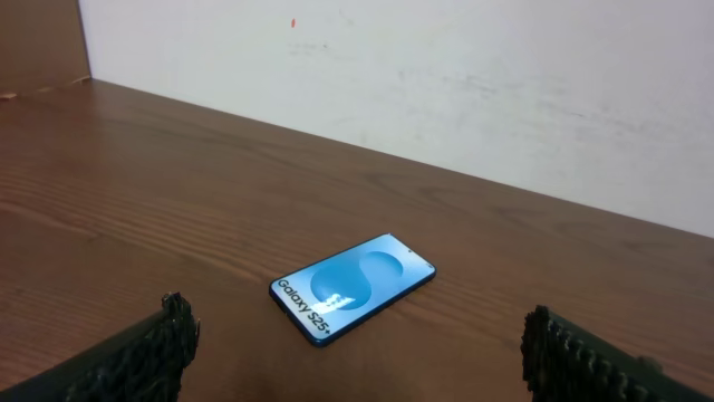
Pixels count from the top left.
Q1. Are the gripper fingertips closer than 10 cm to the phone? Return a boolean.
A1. false

